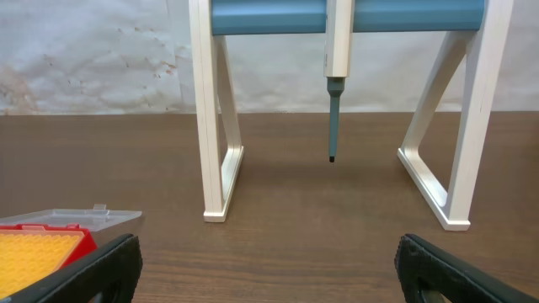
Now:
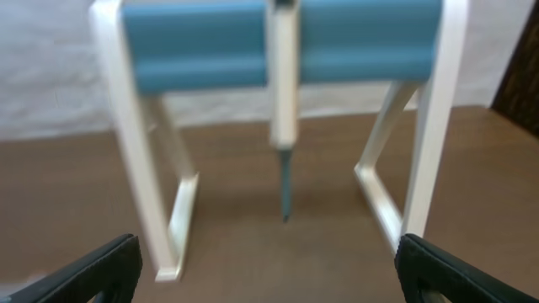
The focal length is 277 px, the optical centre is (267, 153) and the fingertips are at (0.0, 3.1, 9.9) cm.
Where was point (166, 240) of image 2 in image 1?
[219, 182]
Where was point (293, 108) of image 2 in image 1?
[347, 46]
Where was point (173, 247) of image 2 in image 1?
[222, 193]
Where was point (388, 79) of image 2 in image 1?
[439, 29]
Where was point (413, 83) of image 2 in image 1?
[461, 43]
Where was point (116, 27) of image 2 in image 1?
out of view
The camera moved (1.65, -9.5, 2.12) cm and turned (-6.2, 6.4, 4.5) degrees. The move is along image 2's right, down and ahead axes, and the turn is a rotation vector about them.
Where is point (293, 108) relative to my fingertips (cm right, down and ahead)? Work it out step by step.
In image 1: (347, 46)
Lens distortion: small
Corrected for the turn = (347, 46) rotated by (6.2, -6.4, -4.5) degrees = (308, 8)
Disparity in y = 8 - 108 = -100 px
Pixels from centre = 8 - 153 = -145 px
Depth = (focal length * move down - pixels from centre * move ahead) / disparity = (277 * (-9.5) - (-145) * 2.12) / (-100) = (-2631.5 - (-307.4)) / (-100) = -2324.1 / (-100) = 23.2 cm
Right of the camera = (x - centre x) * depth / focal length = (293 - 267) * 23.2 / 277 = 2.2 cm
Down from the camera = (y - centre y) * depth / focal length = (108 - 153) * 23.2 / 277 = -3.8 cm
Offset = (right, down, depth) - fingertips = (2.2, -3.8, 23.2) - (0.0, 3.1, 9.9) = (2.2, -6.9, 13.3) cm
Would closing now pinch that exact spot? no
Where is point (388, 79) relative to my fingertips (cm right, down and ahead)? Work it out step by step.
In image 1: (439, 29)
Lens distortion: small
Corrected for the turn = (439, 29) rotated by (6.2, -6.4, -4.5) degrees = (396, -12)
Disparity in y = -12 - 79 = -91 px
Pixels from centre = -12 - 153 = -165 px
Depth = (focal length * move down - pixels from centre * move ahead) / disparity = (277 * (-9.5) - (-165) * 2.12) / (-91) = (-2631.5 - (-349.8)) / (-91) = -2281.7 / (-91) = 25.1 cm
Right of the camera = (x - centre x) * depth / focal length = (388 - 267) * 25.1 / 277 = 11.0 cm
Down from the camera = (y - centre y) * depth / focal length = (79 - 153) * 25.1 / 277 = -6.7 cm
Offset = (right, down, depth) - fingertips = (11.0, -6.7, 25.1) - (0.0, 3.1, 9.9) = (11.0, -9.8, 15.2) cm
Would closing now pinch that exact spot? no
